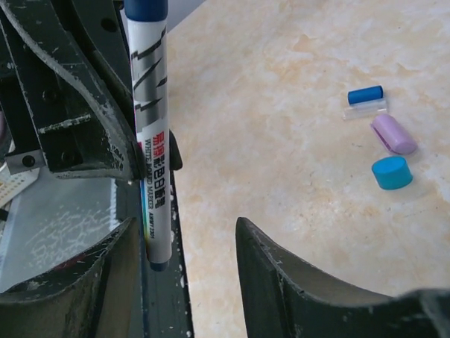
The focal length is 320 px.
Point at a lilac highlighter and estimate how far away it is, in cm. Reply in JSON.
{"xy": [397, 140], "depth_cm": 27.9}
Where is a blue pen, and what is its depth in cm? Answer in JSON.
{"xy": [144, 60], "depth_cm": 8.5}
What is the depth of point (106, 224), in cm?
51.9
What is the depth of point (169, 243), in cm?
12.5
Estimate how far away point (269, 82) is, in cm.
44.5
